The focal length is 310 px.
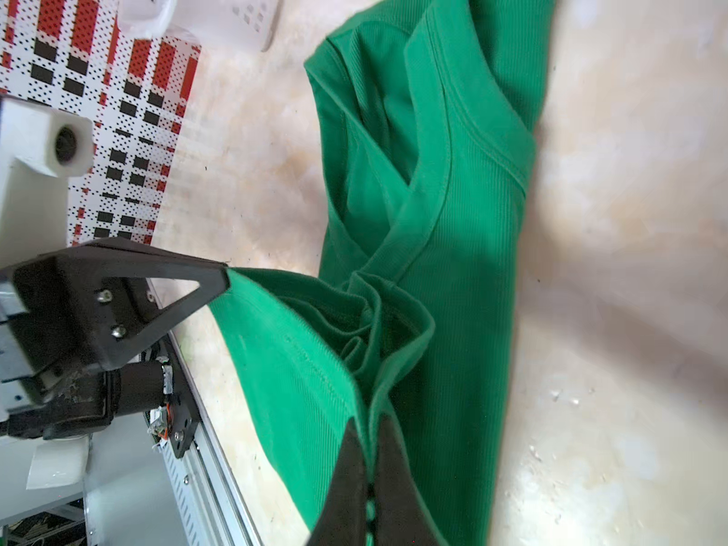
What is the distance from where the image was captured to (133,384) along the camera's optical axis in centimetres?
39.8

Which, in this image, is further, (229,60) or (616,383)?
(229,60)

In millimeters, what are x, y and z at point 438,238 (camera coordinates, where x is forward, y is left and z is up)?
(172, -42, 18)

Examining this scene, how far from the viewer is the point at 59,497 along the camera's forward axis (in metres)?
0.750

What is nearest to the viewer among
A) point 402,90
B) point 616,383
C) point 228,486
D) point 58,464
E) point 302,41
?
point 616,383

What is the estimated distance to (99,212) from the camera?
57.2 cm

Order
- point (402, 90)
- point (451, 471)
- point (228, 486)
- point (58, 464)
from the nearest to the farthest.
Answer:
point (451, 471)
point (402, 90)
point (228, 486)
point (58, 464)

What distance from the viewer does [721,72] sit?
0.387 feet

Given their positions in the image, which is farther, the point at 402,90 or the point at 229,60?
the point at 229,60

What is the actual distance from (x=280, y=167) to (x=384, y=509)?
1.019 ft

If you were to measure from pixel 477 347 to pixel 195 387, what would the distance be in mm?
387

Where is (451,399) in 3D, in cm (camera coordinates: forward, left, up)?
(16.5, -4.7, -6.3)

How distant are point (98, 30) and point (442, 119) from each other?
23.85 inches

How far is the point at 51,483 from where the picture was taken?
26.73 inches

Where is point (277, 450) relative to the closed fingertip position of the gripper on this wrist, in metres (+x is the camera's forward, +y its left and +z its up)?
(0.112, 0.058, -0.062)

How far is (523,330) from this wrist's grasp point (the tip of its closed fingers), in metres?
0.106

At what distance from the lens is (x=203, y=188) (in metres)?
0.446

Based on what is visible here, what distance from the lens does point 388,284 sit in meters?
0.176

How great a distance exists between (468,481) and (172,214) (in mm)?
561

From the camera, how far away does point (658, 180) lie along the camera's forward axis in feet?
0.421

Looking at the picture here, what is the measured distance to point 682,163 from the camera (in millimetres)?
124

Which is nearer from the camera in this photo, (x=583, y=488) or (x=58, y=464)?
(x=583, y=488)

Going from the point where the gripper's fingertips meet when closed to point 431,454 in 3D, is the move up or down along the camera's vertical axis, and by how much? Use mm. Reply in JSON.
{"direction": "down", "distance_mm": 43}

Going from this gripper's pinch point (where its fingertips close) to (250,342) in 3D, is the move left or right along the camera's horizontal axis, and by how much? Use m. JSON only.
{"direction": "left", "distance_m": 0.072}

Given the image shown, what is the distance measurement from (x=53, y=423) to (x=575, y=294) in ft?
1.610

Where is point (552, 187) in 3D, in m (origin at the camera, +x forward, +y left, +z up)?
(0.153, -0.096, 0.041)

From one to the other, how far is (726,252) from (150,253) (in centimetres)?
28.3
